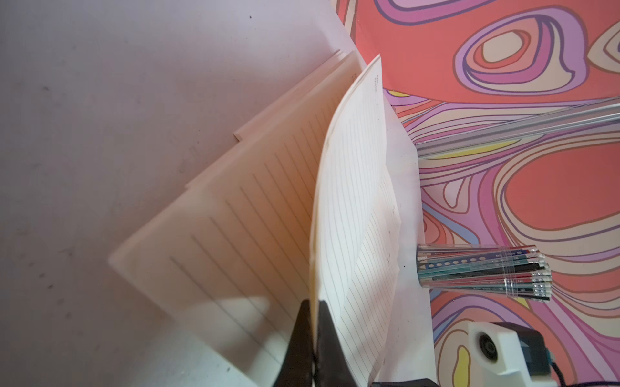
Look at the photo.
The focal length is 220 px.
Operator: Say the depth of the point at (435, 114).
Robot: Approximately 51.3 centimeters.
Operator: is the point at (510, 251) closer than 25 centimeters to the camera
Write 1 for yes and 0 for no.
Robot: 0
Operator: Does the point at (61, 261) lie farther from the camera than the point at (398, 364)? Write 1 for yes and 0 for no.
Robot: 0
Operator: what is distance of the point at (515, 159) to the camera
Robot: 52.4 centimeters from the camera.
Operator: Depth to the point at (482, 334), please.
Robot: It's roughly 19.5 centimeters from the lens.
